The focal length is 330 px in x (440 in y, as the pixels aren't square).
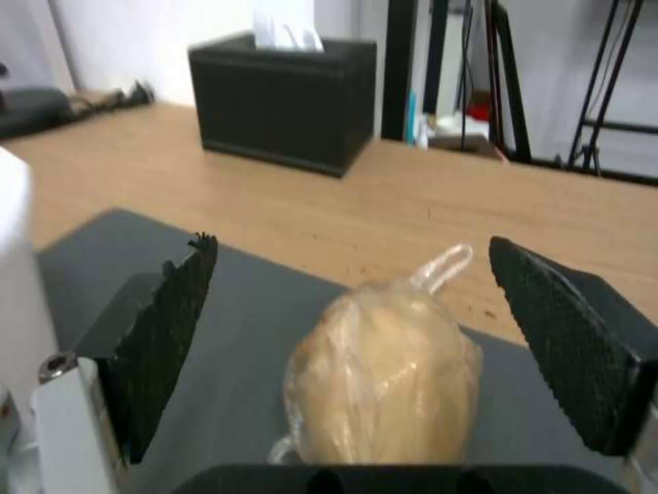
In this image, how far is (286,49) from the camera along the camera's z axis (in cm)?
37.9

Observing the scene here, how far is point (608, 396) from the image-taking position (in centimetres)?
7.5

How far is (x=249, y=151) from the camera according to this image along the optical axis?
400mm

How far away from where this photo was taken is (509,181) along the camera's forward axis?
341mm

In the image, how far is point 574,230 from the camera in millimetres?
276

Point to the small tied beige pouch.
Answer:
(384, 370)

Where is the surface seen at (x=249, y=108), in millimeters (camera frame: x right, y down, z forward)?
(-96, -120, 389)

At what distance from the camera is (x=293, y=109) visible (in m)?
0.369

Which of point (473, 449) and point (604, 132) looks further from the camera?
point (604, 132)

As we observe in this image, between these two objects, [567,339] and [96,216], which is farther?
[96,216]

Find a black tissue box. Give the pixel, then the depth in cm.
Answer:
[282, 97], 36.9 cm

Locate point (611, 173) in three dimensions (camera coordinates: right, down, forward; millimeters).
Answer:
(1940, -369, 2300)

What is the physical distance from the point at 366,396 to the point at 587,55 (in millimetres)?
2742

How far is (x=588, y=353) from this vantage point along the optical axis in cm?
8.0

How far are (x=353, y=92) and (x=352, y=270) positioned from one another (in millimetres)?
188

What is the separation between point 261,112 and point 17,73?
0.631 m

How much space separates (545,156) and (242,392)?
282.5cm

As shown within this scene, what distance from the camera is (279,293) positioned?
0.228 m

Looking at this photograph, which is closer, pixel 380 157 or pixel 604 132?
pixel 380 157
